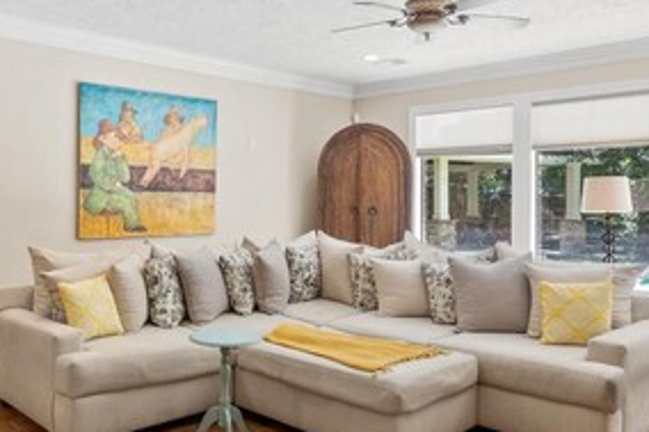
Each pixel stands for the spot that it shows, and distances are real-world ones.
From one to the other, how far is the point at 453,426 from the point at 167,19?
3.42 metres

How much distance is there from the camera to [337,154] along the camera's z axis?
705cm

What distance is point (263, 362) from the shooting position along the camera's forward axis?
3551mm

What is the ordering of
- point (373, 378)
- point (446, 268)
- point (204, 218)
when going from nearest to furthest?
point (373, 378) → point (446, 268) → point (204, 218)

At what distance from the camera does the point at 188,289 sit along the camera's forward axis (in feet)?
13.3

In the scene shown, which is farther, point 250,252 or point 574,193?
point 574,193

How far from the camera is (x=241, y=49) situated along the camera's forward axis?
18.8 feet

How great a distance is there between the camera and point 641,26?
5146 mm

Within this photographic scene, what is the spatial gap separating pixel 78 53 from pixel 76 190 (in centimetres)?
113

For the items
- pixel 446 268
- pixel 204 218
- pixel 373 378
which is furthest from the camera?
pixel 204 218

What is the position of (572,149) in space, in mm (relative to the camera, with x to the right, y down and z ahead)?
(2222, -611, 6170)

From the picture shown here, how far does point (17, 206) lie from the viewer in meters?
4.79

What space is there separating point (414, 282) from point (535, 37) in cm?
241

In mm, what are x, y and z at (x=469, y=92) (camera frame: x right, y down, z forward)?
(1439, -1261, 6757)

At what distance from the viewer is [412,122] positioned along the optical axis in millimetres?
7218

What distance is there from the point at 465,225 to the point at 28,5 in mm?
4749

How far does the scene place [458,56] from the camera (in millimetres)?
6098

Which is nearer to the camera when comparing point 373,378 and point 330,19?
point 373,378

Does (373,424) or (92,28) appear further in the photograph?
(92,28)

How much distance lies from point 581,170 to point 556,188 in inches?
11.7

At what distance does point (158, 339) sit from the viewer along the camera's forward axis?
3.57 metres

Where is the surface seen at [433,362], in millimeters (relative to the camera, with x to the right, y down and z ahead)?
(526, 731, 3342)

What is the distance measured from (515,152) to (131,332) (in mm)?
4231
